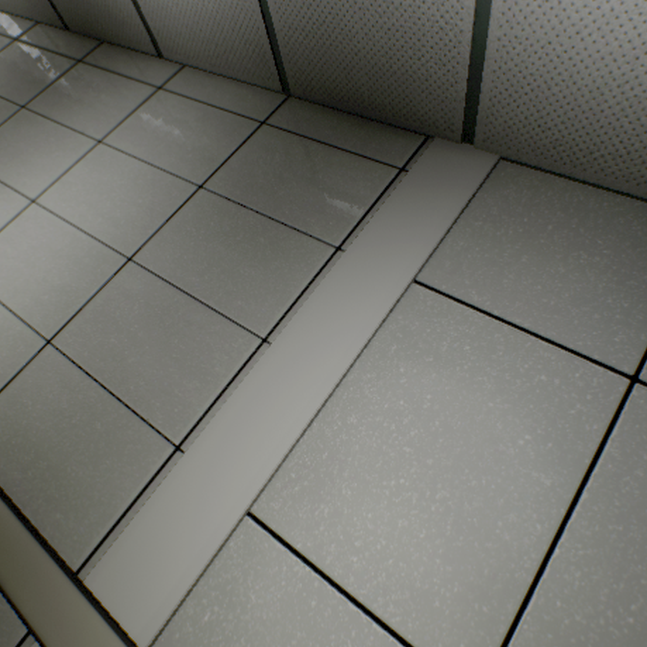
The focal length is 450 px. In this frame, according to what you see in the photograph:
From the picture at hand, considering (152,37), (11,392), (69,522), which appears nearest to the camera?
(69,522)

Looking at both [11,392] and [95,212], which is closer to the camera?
[11,392]

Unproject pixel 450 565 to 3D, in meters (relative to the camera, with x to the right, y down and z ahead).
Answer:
(0.35, 0.67, 1.22)

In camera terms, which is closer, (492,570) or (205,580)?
(492,570)

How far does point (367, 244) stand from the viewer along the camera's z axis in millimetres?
1799

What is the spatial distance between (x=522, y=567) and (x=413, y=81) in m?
1.78

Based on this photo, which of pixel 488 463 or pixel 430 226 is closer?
pixel 488 463

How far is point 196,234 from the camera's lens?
6.67 ft

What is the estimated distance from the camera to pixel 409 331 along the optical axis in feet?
5.27

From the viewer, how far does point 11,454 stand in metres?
1.64

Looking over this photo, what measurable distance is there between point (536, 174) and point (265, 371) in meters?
1.34

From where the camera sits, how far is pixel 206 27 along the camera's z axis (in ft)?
7.77

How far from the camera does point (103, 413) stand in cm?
166

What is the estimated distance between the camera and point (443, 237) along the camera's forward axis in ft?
5.80

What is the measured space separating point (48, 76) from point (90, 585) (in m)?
3.13

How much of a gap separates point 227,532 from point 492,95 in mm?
1784

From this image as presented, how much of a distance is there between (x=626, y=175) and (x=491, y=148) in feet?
1.65

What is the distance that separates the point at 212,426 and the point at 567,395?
1151 millimetres

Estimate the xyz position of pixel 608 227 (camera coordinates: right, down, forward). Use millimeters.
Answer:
(1036, -345, 1676)

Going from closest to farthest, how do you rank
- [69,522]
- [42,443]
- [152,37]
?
[69,522] < [42,443] < [152,37]

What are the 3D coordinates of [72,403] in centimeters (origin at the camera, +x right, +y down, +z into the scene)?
(-96, 31, 170)

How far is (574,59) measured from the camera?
147cm

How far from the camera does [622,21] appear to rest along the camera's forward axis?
133 centimetres
